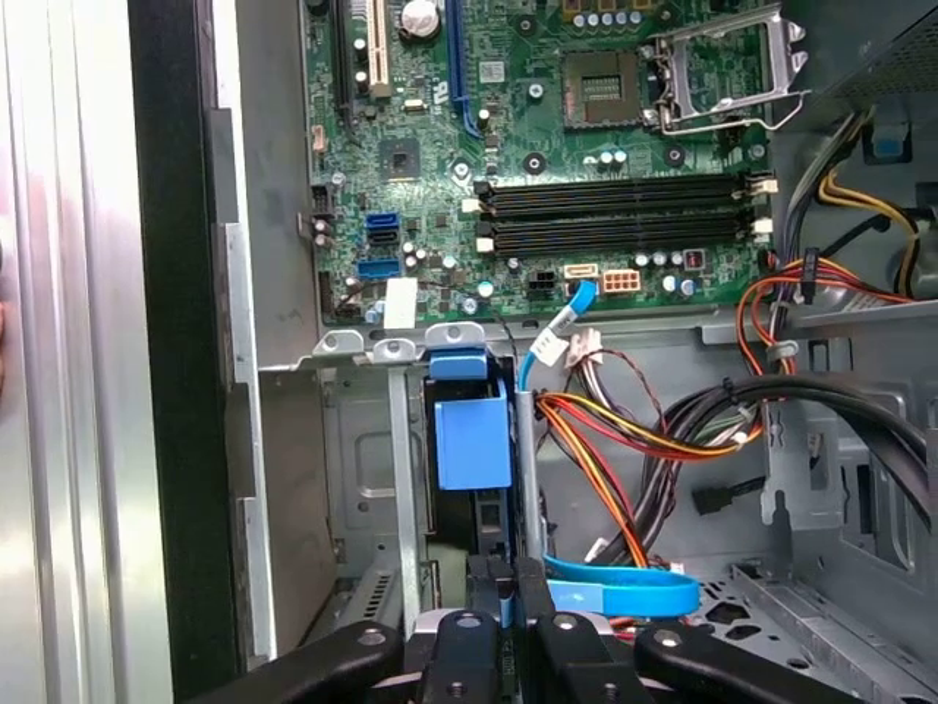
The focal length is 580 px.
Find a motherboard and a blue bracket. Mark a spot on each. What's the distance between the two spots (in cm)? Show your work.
Motherboard: at (496, 165), depth ~ 30.9 cm
Blue bracket: at (474, 443), depth ~ 16.9 cm
Difference in the image plane ~ 12.9 cm
Depth difference = 30.9 - 16.9 = 14.0 cm
Total distance = sqrt(difference in the image plane**2 + depth difference**2) = sqrt(12.9**2 + 14.0**2) = 19.0 cm
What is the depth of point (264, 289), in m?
0.242
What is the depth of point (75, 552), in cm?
33.2
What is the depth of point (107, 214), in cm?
33.1
